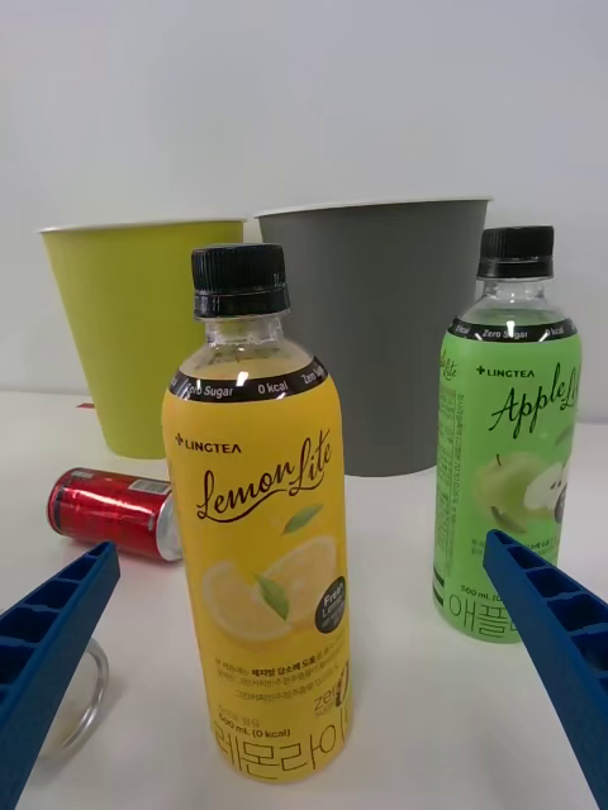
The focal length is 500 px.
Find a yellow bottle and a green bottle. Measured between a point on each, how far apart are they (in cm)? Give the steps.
Yellow bottle: at (264, 544), depth ≈ 15.9 cm
Green bottle: at (508, 470), depth ≈ 22.4 cm
Offset across the image ≈ 10.7 cm
Depth offset = 22.4 - 15.9 = 6.5 cm
Straight-line distance = √(offset across the image² + depth offset²) = √(10.7² + 6.5²) = 12.5 cm
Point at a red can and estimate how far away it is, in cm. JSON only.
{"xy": [114, 510], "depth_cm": 33.7}
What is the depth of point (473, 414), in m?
0.22
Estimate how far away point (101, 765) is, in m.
0.21
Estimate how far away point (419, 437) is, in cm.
43.4
